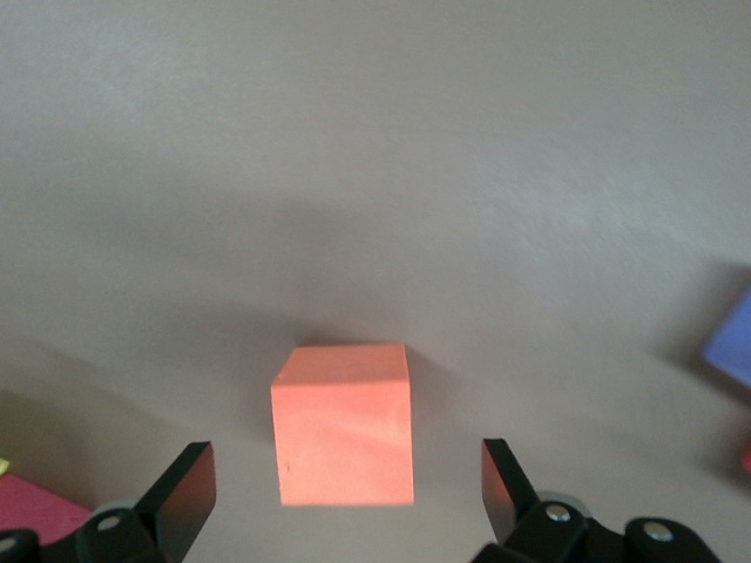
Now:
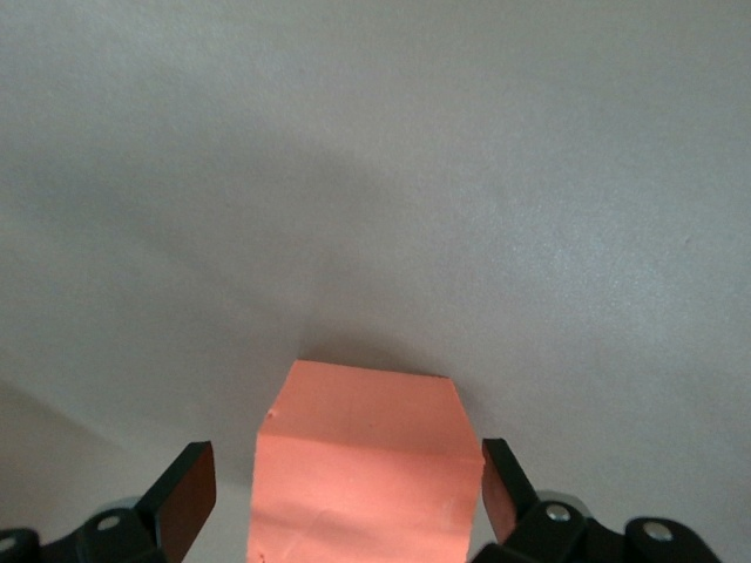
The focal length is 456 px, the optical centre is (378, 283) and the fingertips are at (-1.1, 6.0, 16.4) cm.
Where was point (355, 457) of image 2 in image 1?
[334, 392]
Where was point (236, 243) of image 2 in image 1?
[241, 269]
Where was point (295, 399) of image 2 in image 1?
[295, 368]
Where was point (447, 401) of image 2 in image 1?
[397, 355]
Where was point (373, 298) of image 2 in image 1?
[344, 296]
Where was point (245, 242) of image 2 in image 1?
[248, 267]
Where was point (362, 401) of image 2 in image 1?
[340, 363]
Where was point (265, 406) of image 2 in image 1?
[275, 374]
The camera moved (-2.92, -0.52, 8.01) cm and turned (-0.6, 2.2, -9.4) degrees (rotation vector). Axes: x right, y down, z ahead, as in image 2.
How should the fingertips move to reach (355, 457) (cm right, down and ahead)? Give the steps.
In image 1: (334, 392)
Lens distortion: small
Corrected for the turn = (334, 392) rotated by (0.6, -2.2, 9.4) degrees = (300, 377)
Parallax in y = 377 - 457 = -80 px
Pixels from centre = 377 - 283 = 94 px
Depth = (focal length * move down - pixels from centre * move ahead) / parallax = (456 * (-0.52) - 94 * 8.01) / (-80) = (-237.12 - 752.94) / (-80) = -990.06 / (-80) = 12.4 cm
Right of the camera = (x - centre x) * depth / focal length = (355 - 378) * 12.4 / 456 = -0.6 cm
Down from the camera = (y - centre y) * depth / focal length = (457 - 283) * 12.4 / 456 = 4.7 cm
Offset = (right, down, depth) - fingertips = (-0.6, 4.7, 12.4) - (-1.1, 6.0, 16.4) = (0.5, -1.3, -4.0) cm
Between the fingers? maybe
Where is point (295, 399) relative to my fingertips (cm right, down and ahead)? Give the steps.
In image 1: (295, 368)
Lens distortion: small
Corrected for the turn = (295, 368) rotated by (0.6, -2.2, 9.4) degrees = (265, 348)
Parallax in y = 348 - 399 = -51 px
Pixels from centre = 348 - 283 = 65 px
Depth = (focal length * move down - pixels from centre * move ahead) / parallax = (456 * (-0.52) - 65 * 8.01) / (-51) = (-237.12 - 520.65) / (-51) = -757.77 / (-51) = 14.9 cm
Right of the camera = (x - centre x) * depth / focal length = (295 - 378) * 14.9 / 456 = -2.7 cm
Down from the camera = (y - centre y) * depth / focal length = (399 - 283) * 14.9 / 456 = 3.8 cm
Offset = (right, down, depth) - fingertips = (-2.7, 3.8, 14.9) - (-1.1, 6.0, 16.4) = (-1.6, -2.2, -1.5) cm
Between the fingers? no
